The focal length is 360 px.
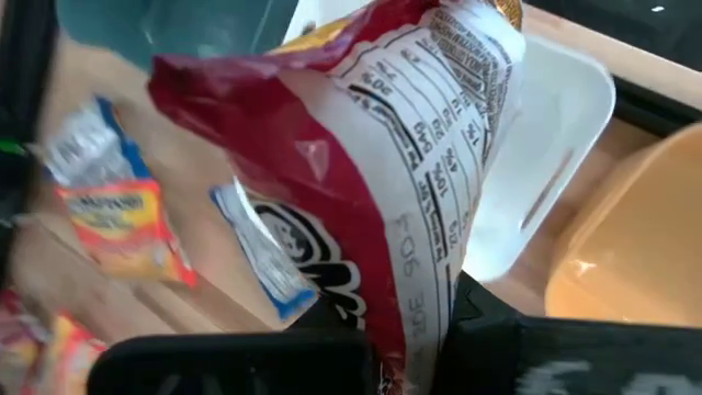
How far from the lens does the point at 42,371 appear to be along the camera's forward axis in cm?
45.5

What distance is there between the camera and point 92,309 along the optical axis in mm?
467

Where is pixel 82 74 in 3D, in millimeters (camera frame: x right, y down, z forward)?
(-326, -147, 417)

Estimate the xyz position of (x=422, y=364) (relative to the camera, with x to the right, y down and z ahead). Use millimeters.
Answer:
(12, 31, 66)

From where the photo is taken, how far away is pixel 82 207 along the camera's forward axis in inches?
14.63

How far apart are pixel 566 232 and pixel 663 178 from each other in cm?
7.0

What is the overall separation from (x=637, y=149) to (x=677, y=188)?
0.036m

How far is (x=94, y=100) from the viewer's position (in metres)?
0.383

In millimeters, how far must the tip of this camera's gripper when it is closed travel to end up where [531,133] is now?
206

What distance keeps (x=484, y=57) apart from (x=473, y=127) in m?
0.021

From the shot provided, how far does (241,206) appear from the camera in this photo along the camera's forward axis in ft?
1.035

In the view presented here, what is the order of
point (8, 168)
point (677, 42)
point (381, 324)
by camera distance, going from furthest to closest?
point (8, 168), point (677, 42), point (381, 324)

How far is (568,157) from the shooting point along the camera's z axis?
0.259 meters

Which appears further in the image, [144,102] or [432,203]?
[144,102]

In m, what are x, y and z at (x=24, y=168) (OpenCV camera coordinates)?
(-0.439, -0.039, 0.463)

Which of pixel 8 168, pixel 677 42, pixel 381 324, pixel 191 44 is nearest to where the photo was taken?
pixel 381 324

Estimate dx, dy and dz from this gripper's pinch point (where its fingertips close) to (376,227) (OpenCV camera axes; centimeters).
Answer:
(-0.7, -1.4, -5.1)

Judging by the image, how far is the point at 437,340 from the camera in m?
0.062

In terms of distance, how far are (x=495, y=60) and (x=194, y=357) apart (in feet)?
0.285

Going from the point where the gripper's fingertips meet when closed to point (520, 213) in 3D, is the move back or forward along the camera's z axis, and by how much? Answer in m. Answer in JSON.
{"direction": "forward", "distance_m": 0.165}

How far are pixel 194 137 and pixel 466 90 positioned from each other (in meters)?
0.360

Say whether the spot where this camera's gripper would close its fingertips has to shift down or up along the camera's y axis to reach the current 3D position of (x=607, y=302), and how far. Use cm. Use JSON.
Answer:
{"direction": "down", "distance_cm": 5.9}

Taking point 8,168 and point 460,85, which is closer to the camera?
point 460,85

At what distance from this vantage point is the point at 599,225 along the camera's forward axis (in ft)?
0.849

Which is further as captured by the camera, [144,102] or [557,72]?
[144,102]

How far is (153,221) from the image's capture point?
35.3 centimetres

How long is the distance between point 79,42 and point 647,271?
1.625 feet
